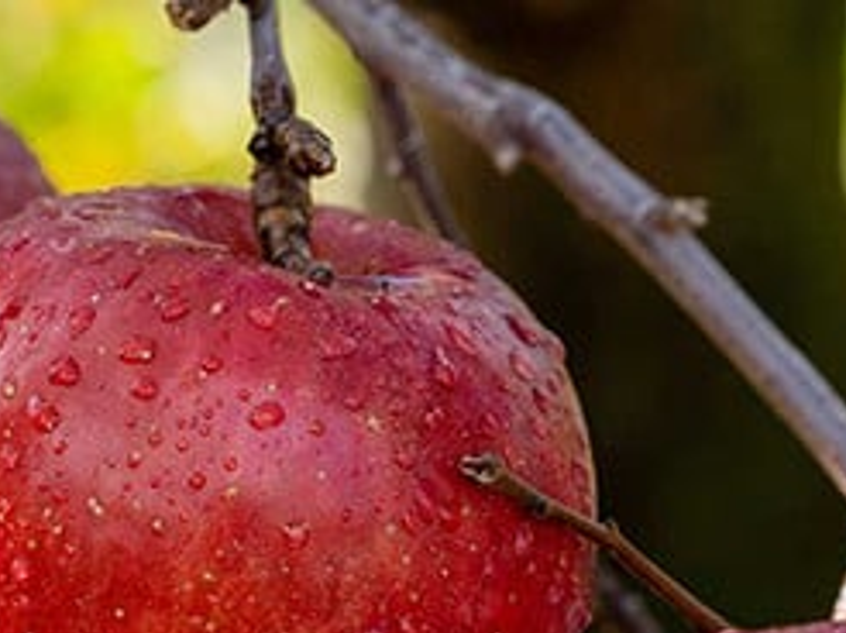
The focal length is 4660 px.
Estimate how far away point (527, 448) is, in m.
0.51
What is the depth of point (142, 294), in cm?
50.0
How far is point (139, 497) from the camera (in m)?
0.49
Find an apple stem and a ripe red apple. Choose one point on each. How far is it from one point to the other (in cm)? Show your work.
Apple stem: at (600, 538), depth ~ 51.4 cm
Ripe red apple: at (214, 569), depth ~ 49.0 cm
Offset in the image plane ~ 4.3 cm
Depth offset = 51.4 - 49.0 = 2.4 cm
Total distance = sqrt(offset in the image plane**2 + depth offset**2) = sqrt(4.3**2 + 2.4**2) = 4.9 cm
